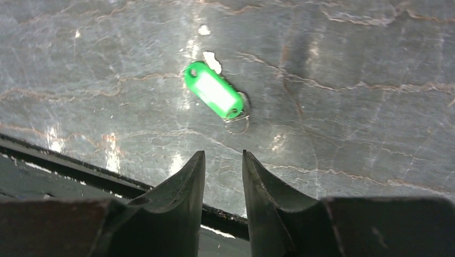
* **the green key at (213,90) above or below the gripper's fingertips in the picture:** above
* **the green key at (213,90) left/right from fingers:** 0.006 m left
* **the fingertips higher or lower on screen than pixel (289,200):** higher
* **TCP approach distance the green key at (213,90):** 0.042 m
